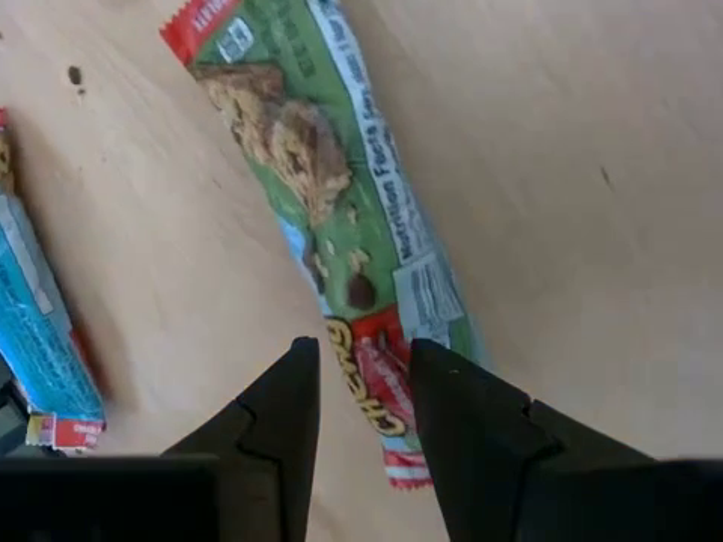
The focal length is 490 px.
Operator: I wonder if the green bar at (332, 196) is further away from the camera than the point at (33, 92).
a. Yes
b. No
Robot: b
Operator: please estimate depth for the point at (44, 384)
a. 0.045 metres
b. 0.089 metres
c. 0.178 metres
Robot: c
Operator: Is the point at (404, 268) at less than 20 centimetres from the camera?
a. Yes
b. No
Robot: a
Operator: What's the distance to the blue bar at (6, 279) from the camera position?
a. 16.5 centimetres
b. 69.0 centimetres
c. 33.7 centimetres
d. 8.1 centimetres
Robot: a
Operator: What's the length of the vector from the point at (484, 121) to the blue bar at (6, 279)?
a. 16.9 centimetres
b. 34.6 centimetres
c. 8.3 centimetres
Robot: a
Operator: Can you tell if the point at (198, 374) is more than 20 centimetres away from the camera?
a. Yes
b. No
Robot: b
